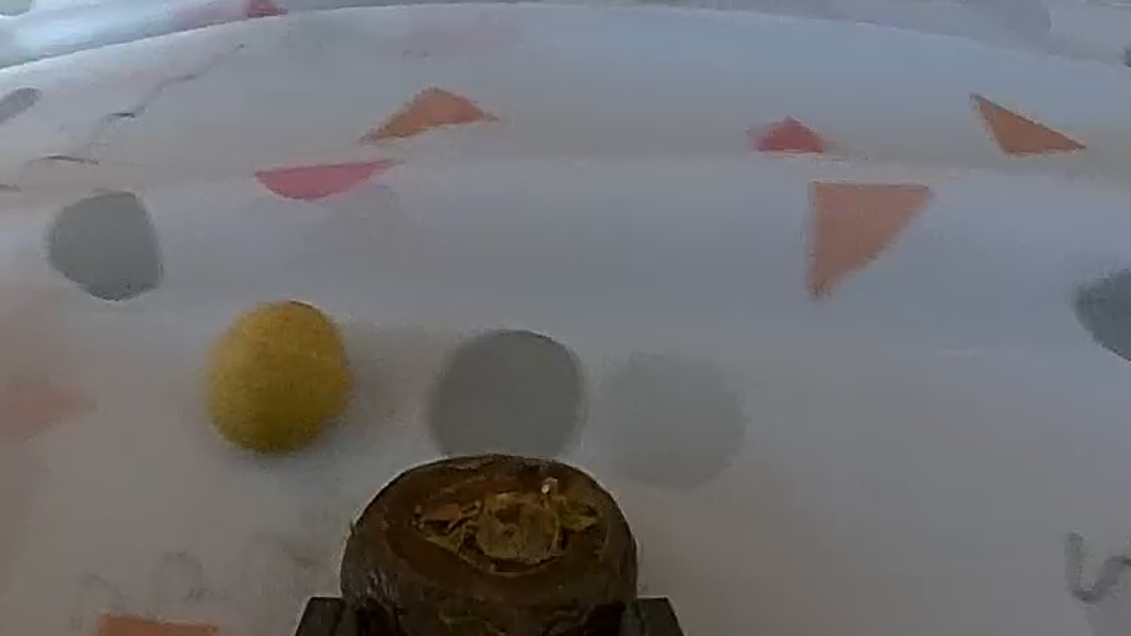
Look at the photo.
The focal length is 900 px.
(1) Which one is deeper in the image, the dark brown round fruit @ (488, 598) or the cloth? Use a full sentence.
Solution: Given the cloth and the dark brown round fruit @ (488, 598), the farther one from the lens is the cloth.
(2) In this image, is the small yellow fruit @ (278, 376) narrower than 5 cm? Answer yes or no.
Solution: Yes
